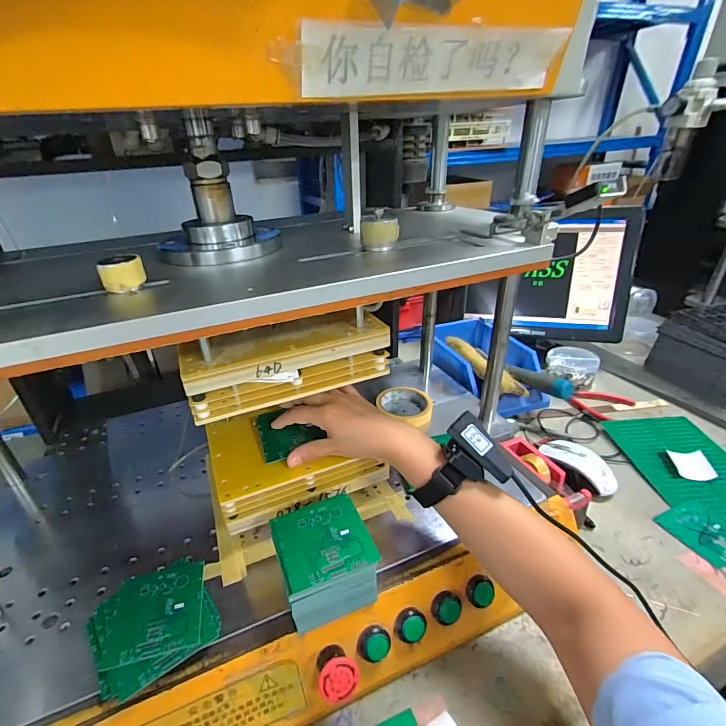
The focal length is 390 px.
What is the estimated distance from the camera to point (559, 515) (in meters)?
0.478

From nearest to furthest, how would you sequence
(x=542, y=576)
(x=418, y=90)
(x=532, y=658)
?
(x=418, y=90) < (x=542, y=576) < (x=532, y=658)

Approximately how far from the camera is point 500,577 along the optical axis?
36.7 cm

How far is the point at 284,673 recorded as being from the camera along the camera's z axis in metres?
0.352

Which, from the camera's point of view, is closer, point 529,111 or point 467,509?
point 467,509

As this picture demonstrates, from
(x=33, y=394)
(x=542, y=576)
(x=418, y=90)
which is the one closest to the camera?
(x=418, y=90)

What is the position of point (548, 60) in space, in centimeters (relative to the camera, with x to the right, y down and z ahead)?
(14.5, -23.8, 32.2)

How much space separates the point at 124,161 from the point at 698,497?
93.1cm

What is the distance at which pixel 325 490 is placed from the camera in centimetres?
44.6

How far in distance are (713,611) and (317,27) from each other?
0.676 m

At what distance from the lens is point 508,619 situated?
1.458 feet

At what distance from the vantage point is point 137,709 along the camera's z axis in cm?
31.1

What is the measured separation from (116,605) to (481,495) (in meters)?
0.367

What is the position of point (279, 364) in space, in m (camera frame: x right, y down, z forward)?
(-0.077, 0.002, 0.349)

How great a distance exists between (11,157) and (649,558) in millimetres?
979

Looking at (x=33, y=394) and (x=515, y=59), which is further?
(x=33, y=394)

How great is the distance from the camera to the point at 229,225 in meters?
0.417

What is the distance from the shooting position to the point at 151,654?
0.322 metres

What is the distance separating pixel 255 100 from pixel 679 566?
680 mm

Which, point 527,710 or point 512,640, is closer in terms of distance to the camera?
point 527,710

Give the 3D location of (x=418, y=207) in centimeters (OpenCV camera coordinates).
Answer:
(8.6, -24.7, 63.4)

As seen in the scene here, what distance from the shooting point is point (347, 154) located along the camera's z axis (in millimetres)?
455

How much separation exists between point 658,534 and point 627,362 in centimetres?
49.0
